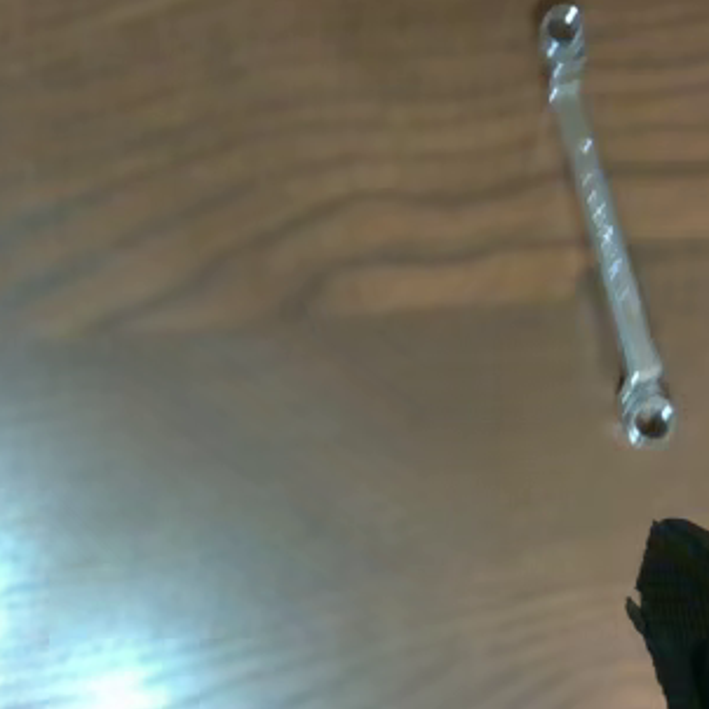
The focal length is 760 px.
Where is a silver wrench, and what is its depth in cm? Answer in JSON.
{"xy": [646, 414], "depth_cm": 29.0}
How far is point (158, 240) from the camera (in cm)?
27.5
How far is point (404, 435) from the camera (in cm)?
28.9
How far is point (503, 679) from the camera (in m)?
0.303
